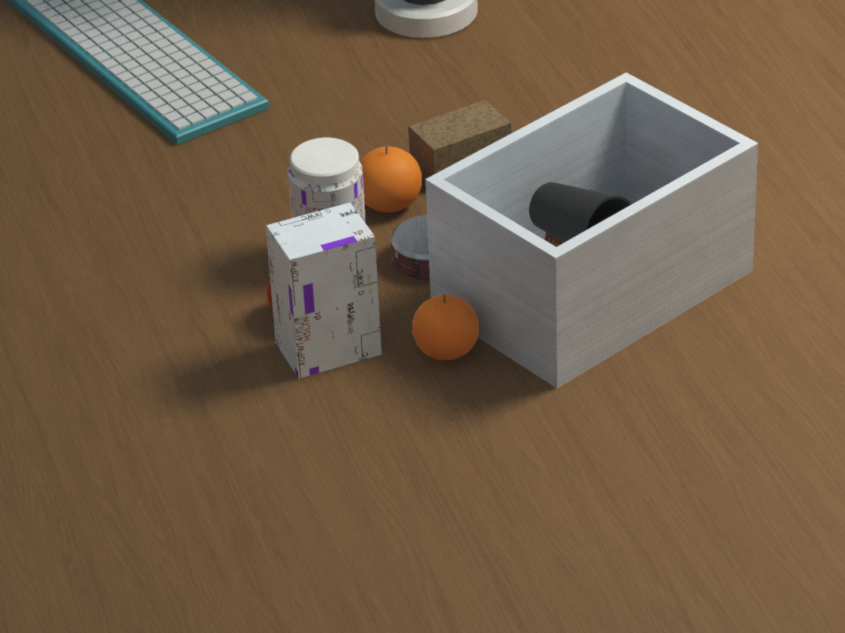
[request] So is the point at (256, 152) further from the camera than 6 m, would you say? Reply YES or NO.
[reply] NO
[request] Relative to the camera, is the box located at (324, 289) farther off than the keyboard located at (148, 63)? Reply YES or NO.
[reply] NO
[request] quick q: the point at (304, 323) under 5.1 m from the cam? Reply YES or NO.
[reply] YES
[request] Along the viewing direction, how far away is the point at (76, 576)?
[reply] About 2.80 m
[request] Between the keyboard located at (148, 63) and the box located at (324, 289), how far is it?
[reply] About 0.65 m
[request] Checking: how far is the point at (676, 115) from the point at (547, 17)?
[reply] About 0.52 m
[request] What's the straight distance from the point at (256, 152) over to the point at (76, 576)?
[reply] About 0.75 m
